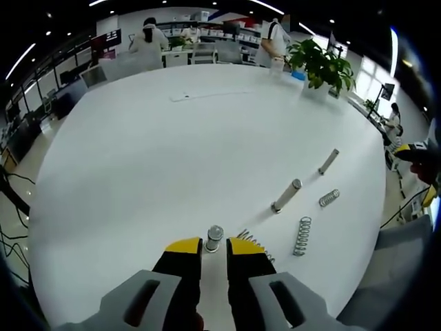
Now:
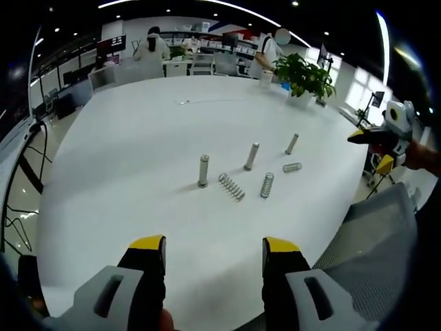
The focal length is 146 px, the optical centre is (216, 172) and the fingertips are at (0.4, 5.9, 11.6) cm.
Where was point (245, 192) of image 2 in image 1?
[272, 252]
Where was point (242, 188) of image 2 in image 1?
[269, 247]
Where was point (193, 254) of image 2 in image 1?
out of view
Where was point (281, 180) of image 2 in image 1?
[318, 220]
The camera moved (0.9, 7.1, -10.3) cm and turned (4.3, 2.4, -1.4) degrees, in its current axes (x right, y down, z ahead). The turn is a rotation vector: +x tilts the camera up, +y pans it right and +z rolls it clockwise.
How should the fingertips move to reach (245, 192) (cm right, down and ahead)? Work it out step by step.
In image 1: (272, 252)
Lens distortion: too large to triangulate
Depth by eye ≈ 24.0 cm
Right of the camera = (x - centre x) * depth / focal length = (245 - 216) * 24.0 / 146 = 4.8 cm
Down from the camera = (y - centre y) * depth / focal length = (192 - 172) * 24.0 / 146 = 3.3 cm
Offset = (right, down, depth) - fingertips = (4.8, 3.3, 24.0) - (0.4, 5.9, 11.6) = (4.4, -2.6, 12.4) cm
Would closing now pinch that exact spot? no
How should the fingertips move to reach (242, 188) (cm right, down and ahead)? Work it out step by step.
In image 1: (269, 247)
Lens distortion: too large to triangulate
Depth by eye ≈ 24.5 cm
Right of the camera ≈ 4.5 cm
Down from the camera ≈ 2.8 cm
Offset = (right, down, depth) - fingertips = (4.5, 2.8, 24.5) - (0.4, 5.9, 11.6) = (4.1, -3.1, 12.9) cm
Would closing now pinch that exact spot? no
